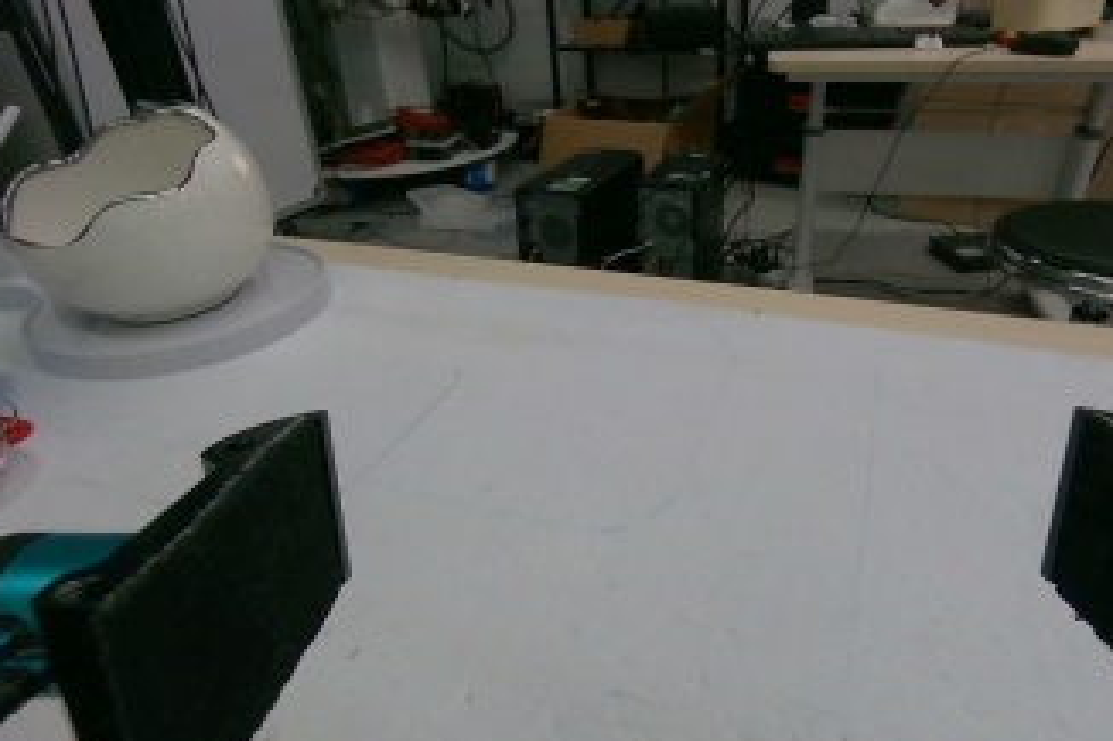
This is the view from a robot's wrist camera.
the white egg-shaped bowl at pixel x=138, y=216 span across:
12.3 cm
